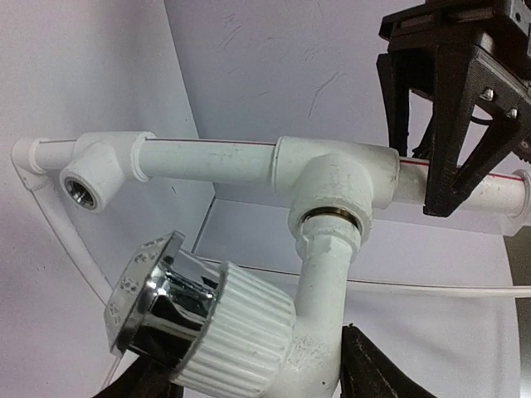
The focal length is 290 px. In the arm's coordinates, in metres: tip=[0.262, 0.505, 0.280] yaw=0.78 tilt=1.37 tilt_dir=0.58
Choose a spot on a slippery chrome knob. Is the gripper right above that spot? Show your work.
Slippery chrome knob: pixel (159, 308)
Spot straight below the gripper: left of the image
Offset right in the image: about -0.013 m, ignoring height (the point only appears right of the landing spot because of the viewpoint)
Offset up in the image: about 0.035 m
Image right, in the arm's axes = (cos(yaw), sin(yaw)) = (cos(0.78), sin(0.78)) = (0.711, 0.703)
Image up, in the arm's axes = (-sin(yaw), cos(yaw)) = (-0.703, 0.711)
Move = offset right * image right + offset up * image up = -0.013 * (0.711, 0.703) + 0.035 * (-0.703, 0.711) = (-0.034, 0.016) m
Target = tip + move = (0.262, 0.505) + (-0.034, 0.016) = (0.228, 0.521) m
Distance to move = sqrt((-0.034)^2 + 0.016^2) = 0.038 m
Lined up (within 0.02 m)? 0.038 >= 0.02, so no
